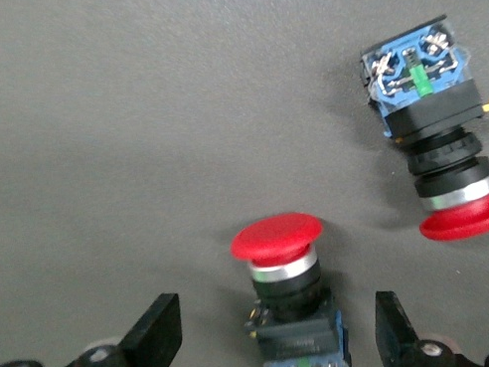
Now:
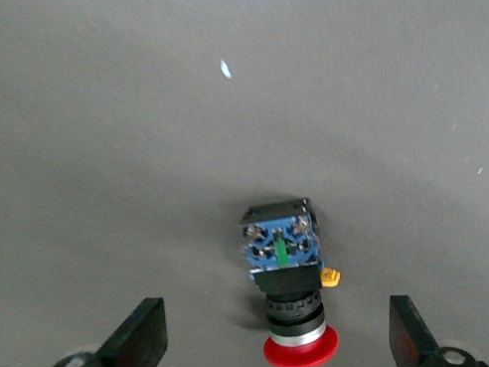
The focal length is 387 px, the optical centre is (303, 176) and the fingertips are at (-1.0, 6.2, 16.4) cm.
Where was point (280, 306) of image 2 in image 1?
[433, 154]
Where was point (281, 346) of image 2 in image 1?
[443, 212]
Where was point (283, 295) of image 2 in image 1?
[433, 140]
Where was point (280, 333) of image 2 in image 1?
[438, 192]
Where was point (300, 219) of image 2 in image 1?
[436, 29]
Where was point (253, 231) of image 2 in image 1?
[379, 64]
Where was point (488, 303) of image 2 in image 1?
out of view
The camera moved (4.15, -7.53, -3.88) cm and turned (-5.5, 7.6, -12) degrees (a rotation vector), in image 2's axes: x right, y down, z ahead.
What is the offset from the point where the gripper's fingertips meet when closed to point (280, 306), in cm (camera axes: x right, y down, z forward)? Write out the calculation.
In image 1: (433, 154)
Lens distortion: small
Corrected for the turn = (433, 154) rotated by (5.5, -7.6, 12) degrees = (384, 140)
Parallax in y = 140 − 306 = -166 px
Pixels from centre = 140 − 176 = -36 px
Depth = (focal length × move down − pixels from centre × move ahead) / parallax = (387 × (-7.53) − (-36) × (-3.88)) / (-166) = (-2914.11 − 139.68) / (-166) = -3053.79 / (-166) = 18.4 cm
Right of the camera = (x − centre x) × depth / focal length = (280 − 303) × 18.4 / 387 = -1.1 cm
Down from the camera = (y − centre y) × depth / focal length = (306 − 176) × 18.4 / 387 = 6.2 cm
From the fingertips = (right, down, depth) − fingertips = (-1.1, 6.2, 18.4) − (-1.0, 6.2, 16.4) = (-0.1, 0.0, 2.0) cm
Between the fingers? no
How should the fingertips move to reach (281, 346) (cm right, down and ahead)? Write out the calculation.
In image 1: (443, 212)
Lens distortion: small
Corrected for the turn = (443, 212) rotated by (5.5, -7.6, 12) degrees = (381, 196)
Parallax in y = 196 − 346 = -150 px
Pixels from centre = 196 − 176 = 20 px
Depth = (focal length × move down − pixels from centre × move ahead) / parallax = (387 × (-7.53) − 20 × (-3.88)) / (-150) = (-2914.11 − (-77.6)) / (-150) = -2836.51 / (-150) = 18.9 cm
Right of the camera = (x − centre x) × depth / focal length = (281 − 303) × 18.9 / 387 = -1.1 cm
Down from the camera = (y − centre y) × depth / focal length = (346 − 176) × 18.9 / 387 = 8.3 cm
From the fingertips = (right, down, depth) − fingertips = (-1.1, 8.3, 18.9) − (-1.0, 6.2, 16.4) = (-0.1, 2.1, 2.5) cm
Between the fingers? no
